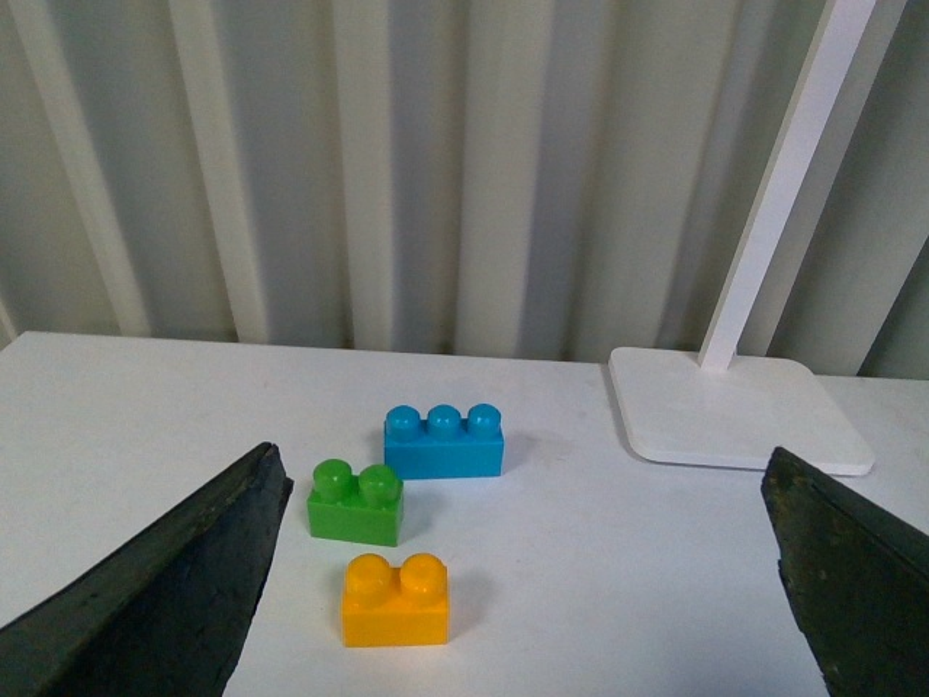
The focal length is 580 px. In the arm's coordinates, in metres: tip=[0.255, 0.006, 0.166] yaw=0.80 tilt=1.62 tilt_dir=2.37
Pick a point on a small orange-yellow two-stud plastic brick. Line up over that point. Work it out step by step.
Small orange-yellow two-stud plastic brick: at (392, 606)
Where the gripper would land: below the image
Gap right in the image ≈ -0.044 m
Gap up in the image ≈ 0.153 m
Image right, in the arm's axes = (cos(yaw), sin(yaw)) = (cos(0.80), sin(0.80)) = (0.697, 0.717)
Image up, in the arm's axes = (-sin(yaw), cos(yaw)) = (-0.717, 0.697)
Move = gap right × image right + gap up × image up = -0.044 × (0.697, 0.717) + 0.153 × (-0.717, 0.697) = (-0.140, 0.075) m
New position = tip + move = (0.255, 0.006) + (-0.140, 0.075) = (0.115, 0.081) m
Distance to move = √((-0.140)² + 0.075²) = 0.159 m
Lined up to begin with (within 0.02 m)? 0.159 ≥ 0.02, so no
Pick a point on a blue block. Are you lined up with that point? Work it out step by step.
Blue block: at (443, 446)
Where the gripper would land: below the image
Gap right in the image ≈ -0.018 m
Gap up in the image ≈ 0.297 m
Image right, in the arm's axes = (cos(yaw), sin(yaw)) = (cos(0.80), sin(0.80)) = (0.697, 0.717)
Image up, in the arm's axes = (-sin(yaw), cos(yaw)) = (-0.717, 0.697)
Move = gap right × image right + gap up × image up = -0.018 × (0.697, 0.717) + 0.297 × (-0.717, 0.697) = (-0.225, 0.194) m
New position = tip + move = (0.255, 0.006) + (-0.225, 0.194) = (0.030, 0.200) m
Distance to move = √((-0.225)² + 0.194²) = 0.297 m
Lined up (within 0.02 m)? 0.297 ≥ 0.02, so no
